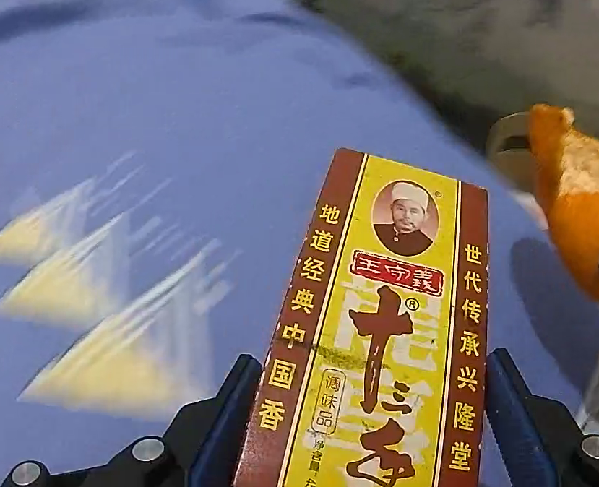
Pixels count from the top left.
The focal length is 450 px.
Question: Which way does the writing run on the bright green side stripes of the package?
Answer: Lengthwise, but the stripes are brownish red

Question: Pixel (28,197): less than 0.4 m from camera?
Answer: Yes.

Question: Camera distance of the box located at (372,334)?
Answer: 0.112 m.

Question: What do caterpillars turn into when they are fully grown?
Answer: Butterflies or moths

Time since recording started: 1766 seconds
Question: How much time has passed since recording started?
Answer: 1766 seconds

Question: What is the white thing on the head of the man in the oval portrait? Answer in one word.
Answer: Hat

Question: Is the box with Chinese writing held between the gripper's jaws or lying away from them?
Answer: Held between the jaws

